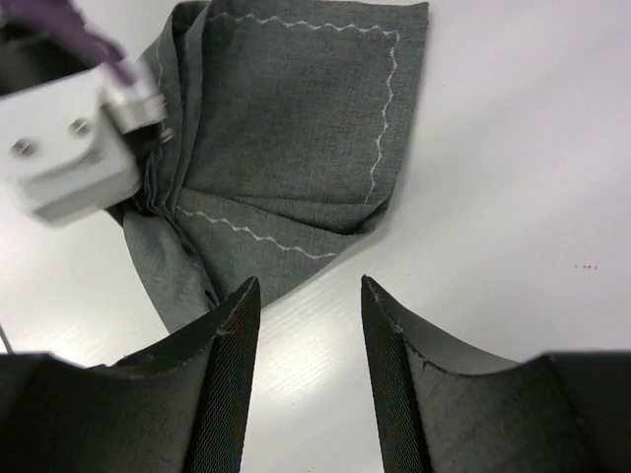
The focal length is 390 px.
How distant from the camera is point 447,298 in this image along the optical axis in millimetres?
270

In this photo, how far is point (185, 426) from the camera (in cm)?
6.6

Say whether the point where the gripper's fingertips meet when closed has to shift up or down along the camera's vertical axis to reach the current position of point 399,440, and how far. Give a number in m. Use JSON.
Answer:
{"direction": "down", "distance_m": 0.028}

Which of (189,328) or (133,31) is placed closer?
(189,328)

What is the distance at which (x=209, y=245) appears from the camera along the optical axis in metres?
0.303

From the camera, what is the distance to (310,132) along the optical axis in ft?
0.976

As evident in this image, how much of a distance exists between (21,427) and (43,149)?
5.27 inches

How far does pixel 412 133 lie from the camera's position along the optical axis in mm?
284

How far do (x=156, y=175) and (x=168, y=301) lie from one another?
101mm

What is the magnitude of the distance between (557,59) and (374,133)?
0.136 meters

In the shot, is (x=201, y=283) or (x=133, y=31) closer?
(x=201, y=283)

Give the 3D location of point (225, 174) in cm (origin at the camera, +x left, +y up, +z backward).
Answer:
(7.0, 5.0, -30.7)

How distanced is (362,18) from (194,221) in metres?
0.207

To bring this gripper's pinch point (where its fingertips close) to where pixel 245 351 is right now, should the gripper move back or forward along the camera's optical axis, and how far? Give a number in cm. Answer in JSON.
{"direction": "back", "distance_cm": 3.0}

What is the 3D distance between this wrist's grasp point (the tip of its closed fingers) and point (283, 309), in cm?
15.0

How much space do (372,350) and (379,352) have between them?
0.045 feet

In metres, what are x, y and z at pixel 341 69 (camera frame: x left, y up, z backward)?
(-0.022, 0.130, -0.298)

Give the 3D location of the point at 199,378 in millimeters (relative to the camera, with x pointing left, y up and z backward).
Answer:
(22, -27, -73)

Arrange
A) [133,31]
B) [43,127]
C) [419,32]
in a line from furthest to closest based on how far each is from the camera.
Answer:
[133,31], [419,32], [43,127]

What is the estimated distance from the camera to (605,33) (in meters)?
0.263

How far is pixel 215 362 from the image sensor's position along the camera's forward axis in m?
0.085

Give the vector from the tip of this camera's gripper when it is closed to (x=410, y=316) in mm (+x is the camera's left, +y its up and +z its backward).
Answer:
(-29, -2, 41)

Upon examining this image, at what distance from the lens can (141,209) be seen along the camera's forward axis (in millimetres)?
301

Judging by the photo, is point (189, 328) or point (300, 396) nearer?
point (189, 328)

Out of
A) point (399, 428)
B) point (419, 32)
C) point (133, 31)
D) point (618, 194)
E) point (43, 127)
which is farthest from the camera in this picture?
point (133, 31)

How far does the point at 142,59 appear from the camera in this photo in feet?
1.087

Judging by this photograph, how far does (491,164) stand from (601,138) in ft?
0.237
